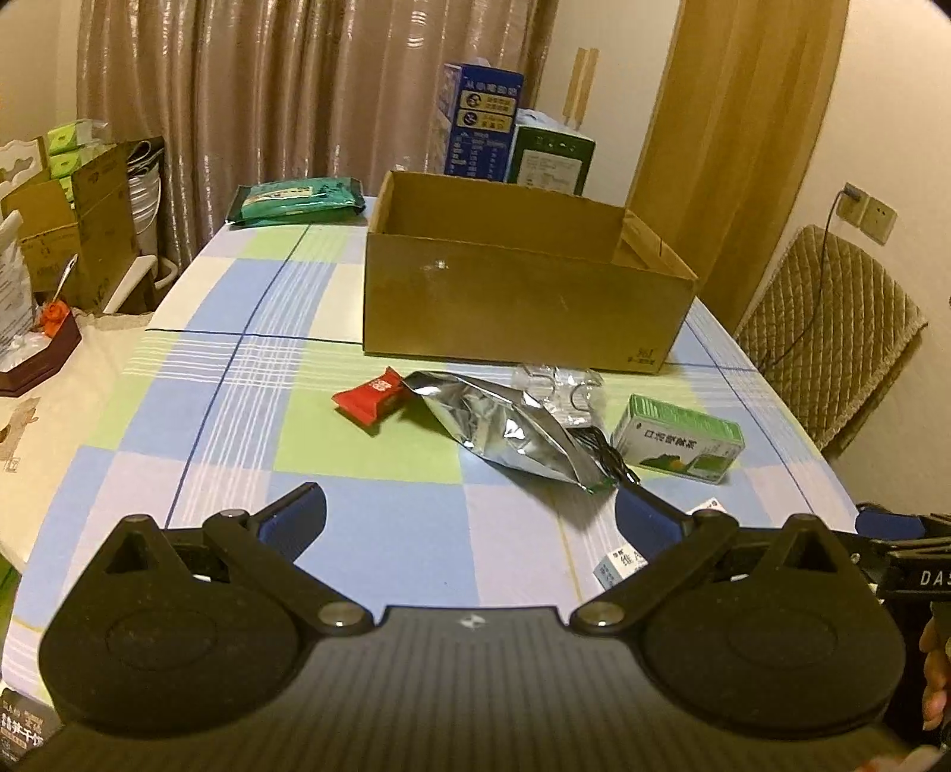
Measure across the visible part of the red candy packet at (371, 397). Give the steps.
Real size ≈ 3.3 cm
Endpoints: (364, 384), (382, 418)
Size in the image = √((382 − 364)² + (418 − 384)²) = 38 px
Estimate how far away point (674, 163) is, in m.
0.78
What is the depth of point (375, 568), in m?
0.27
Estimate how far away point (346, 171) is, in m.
1.33
